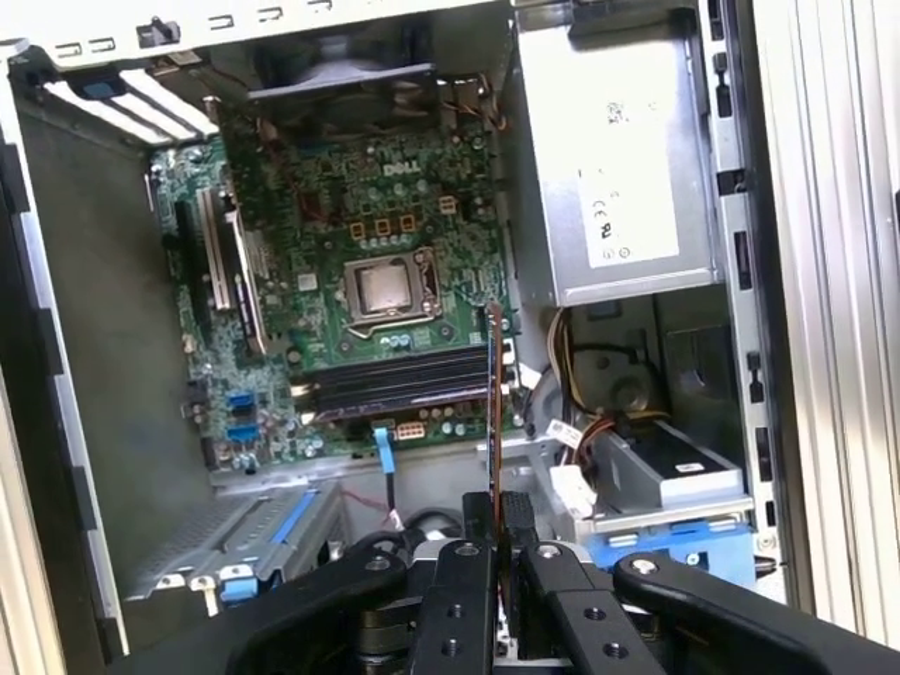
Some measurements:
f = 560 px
If the motherboard at column 339, row 270 stays put, which way does the white printed label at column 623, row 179 go to reach it, right or left? Left
Look at the white printed label. Is the motherboard at column 339, row 270 closer to the camera than that, or farther? Farther
Is the white printed label thinner than 90 mm in width? Answer yes or no. Yes
